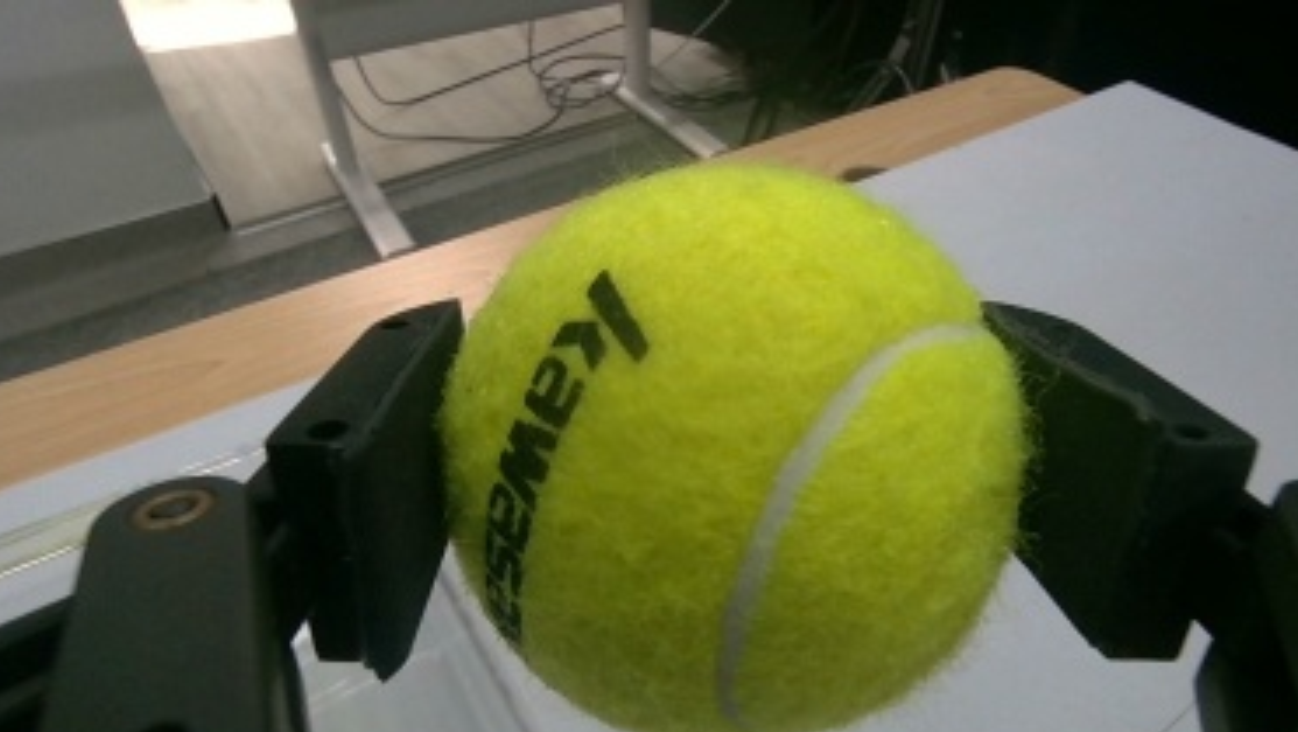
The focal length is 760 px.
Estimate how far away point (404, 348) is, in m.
0.095
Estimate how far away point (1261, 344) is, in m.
0.370
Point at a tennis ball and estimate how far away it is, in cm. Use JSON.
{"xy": [732, 411], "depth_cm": 7.1}
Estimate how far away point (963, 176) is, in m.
0.475
